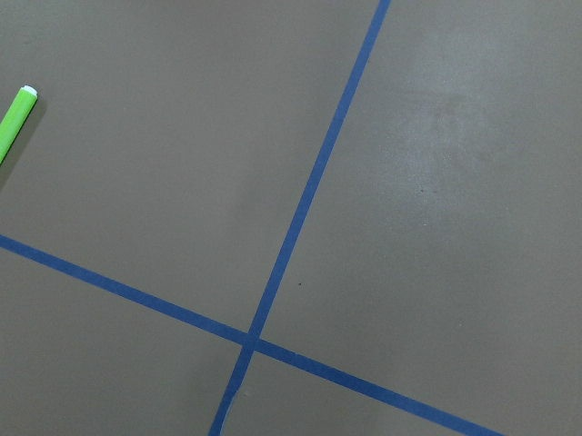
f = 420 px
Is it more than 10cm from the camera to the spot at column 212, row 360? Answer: yes
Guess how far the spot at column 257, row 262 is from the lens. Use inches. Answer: 13.9in
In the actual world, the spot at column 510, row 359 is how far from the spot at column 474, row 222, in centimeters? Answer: 10.9cm
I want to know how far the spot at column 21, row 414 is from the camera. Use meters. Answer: 0.338m
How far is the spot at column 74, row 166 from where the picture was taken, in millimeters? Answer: 387mm
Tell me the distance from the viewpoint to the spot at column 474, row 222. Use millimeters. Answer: 349mm
